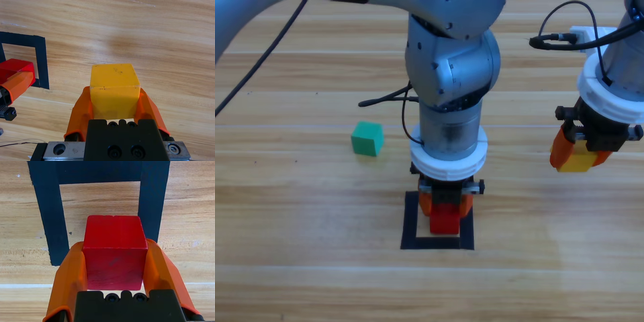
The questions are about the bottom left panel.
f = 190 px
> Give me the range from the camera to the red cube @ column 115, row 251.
4.6 inches
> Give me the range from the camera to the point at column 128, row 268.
4.9 inches
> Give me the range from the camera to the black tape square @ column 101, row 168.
5.4 inches
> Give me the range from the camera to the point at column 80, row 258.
4.4 inches
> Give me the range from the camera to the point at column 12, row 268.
7.5 inches
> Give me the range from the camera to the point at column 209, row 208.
6.1 inches
